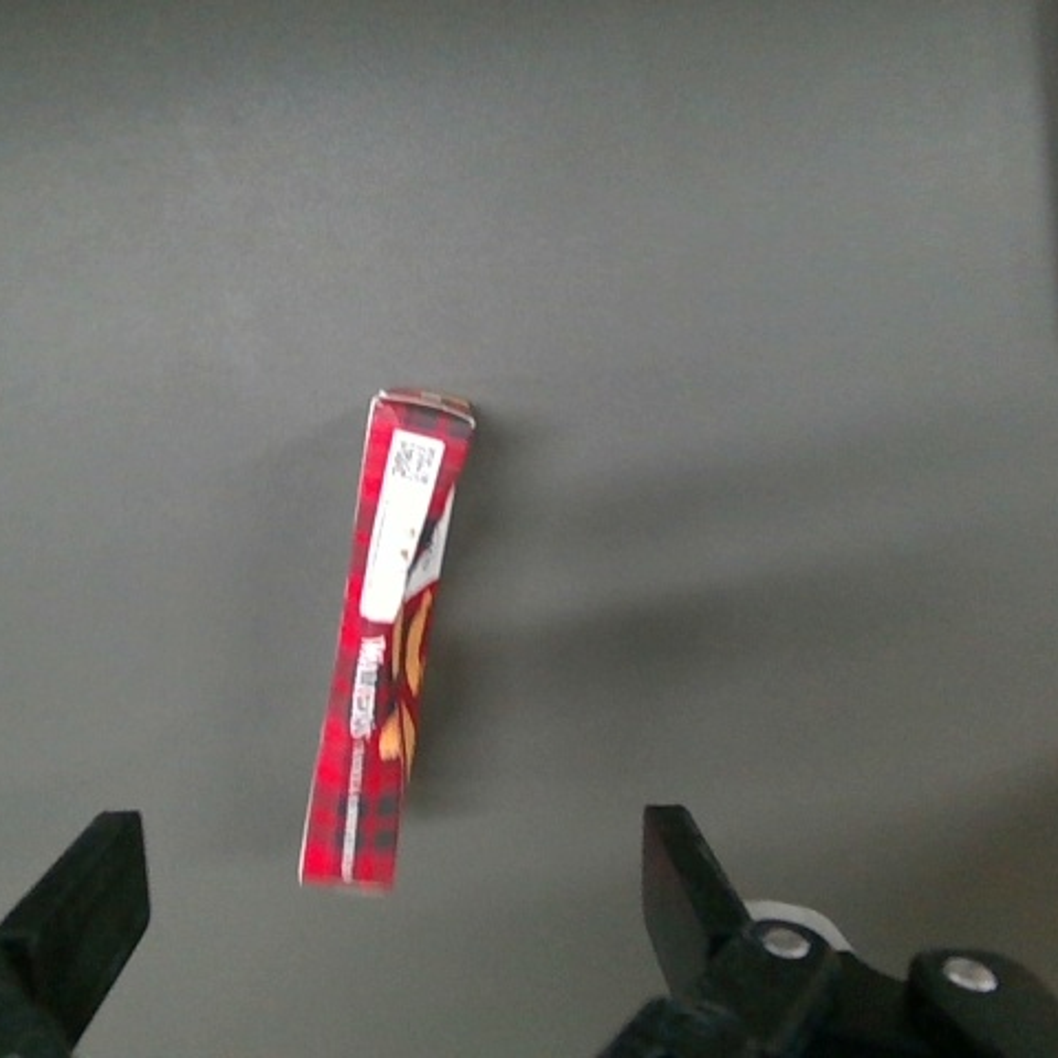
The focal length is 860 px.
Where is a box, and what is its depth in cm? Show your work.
Pixel: (389, 642)
Edge pixels: (344, 884), (426, 394)
Apparent span = √((426 − 344)² + (884 − 394)²) = 497 px
Physical span ≈ 21.0 cm
Distance from the camera = focal length × physical span ÷ apparent span = 860 × 21.0 ÷ 497 = 36.3 cm
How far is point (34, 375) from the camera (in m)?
0.417
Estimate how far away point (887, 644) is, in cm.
44.6
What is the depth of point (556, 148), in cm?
39.5
